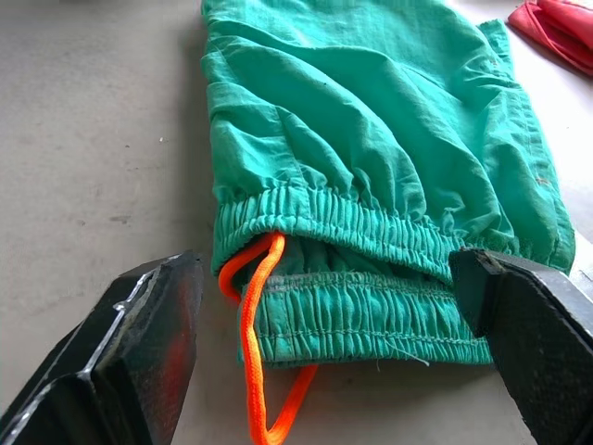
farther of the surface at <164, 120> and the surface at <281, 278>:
The surface at <164, 120>
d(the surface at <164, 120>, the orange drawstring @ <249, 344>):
15.8 cm
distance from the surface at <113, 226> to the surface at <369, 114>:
13.2 cm
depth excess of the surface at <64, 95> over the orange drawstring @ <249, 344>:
11.0 cm
